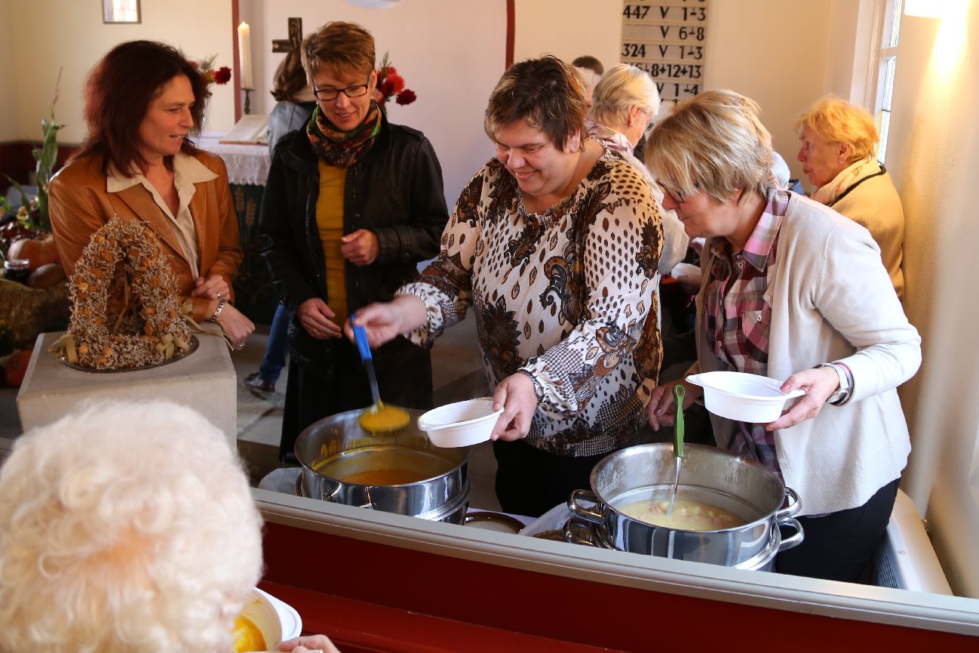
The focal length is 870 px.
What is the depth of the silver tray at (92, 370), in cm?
176.9
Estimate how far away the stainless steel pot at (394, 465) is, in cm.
162.5
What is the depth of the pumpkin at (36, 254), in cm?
402.7
